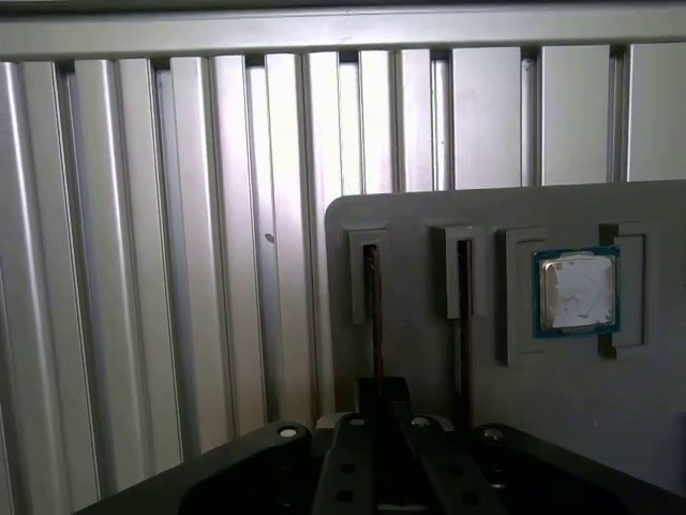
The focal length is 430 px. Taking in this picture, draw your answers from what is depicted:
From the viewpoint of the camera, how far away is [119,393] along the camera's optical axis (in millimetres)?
190

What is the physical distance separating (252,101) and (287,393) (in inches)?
5.10

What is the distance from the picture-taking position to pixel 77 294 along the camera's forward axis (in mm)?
185

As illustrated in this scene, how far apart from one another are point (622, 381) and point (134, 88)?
250 millimetres

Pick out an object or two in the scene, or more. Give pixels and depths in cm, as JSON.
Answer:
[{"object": "gray holder", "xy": [430, 215], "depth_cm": 17.8}, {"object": "slatted metal tabletop", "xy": [161, 267], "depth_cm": 18.5}, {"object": "ram", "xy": [372, 311], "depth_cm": 17.4}, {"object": "square processor chip", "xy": [579, 293], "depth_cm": 17.3}]

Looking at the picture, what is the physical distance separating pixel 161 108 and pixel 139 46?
26 millimetres

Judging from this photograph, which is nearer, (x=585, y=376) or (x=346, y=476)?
(x=346, y=476)

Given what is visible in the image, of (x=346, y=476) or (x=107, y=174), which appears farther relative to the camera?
(x=107, y=174)

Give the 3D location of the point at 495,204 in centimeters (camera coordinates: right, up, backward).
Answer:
(6.4, 2.4, -17.9)

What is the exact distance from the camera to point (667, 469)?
19.5cm

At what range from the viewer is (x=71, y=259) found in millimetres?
183

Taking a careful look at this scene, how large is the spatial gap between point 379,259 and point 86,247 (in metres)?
0.128

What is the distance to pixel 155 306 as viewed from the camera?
7.34 inches

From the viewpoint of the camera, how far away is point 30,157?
179 millimetres

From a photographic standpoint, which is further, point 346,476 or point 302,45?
point 302,45

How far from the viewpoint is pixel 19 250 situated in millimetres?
182

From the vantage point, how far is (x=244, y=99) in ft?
0.591

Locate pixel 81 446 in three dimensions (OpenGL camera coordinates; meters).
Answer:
(-0.120, -0.085, -0.192)
